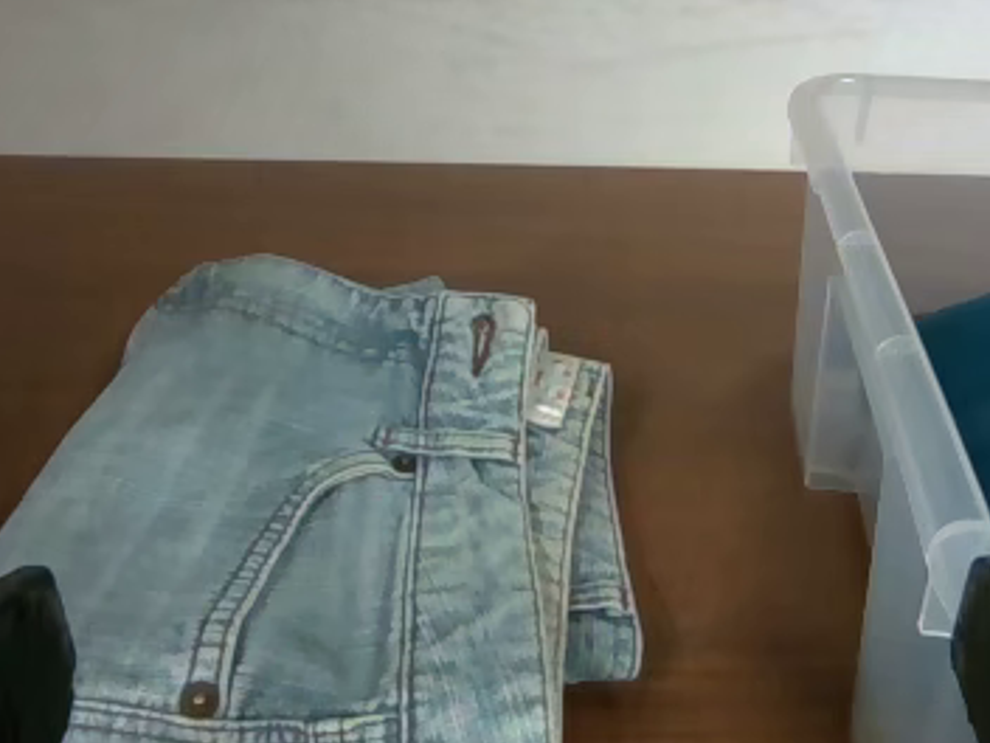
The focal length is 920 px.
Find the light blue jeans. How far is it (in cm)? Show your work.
Position in the image: (327, 541)
Endpoints: (9, 522), (617, 522)
Size in the image = 617 − 9 = 608 px
Physical size ≈ 19.7 cm
Distance from the camera = focal length × physical size / size in the image = 920 × 19.7 / 608 = 29.8 cm
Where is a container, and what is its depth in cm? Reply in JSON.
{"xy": [977, 175], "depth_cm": 35.9}
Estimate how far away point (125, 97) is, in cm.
63.3
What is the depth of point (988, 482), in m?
0.26
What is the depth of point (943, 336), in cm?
32.3
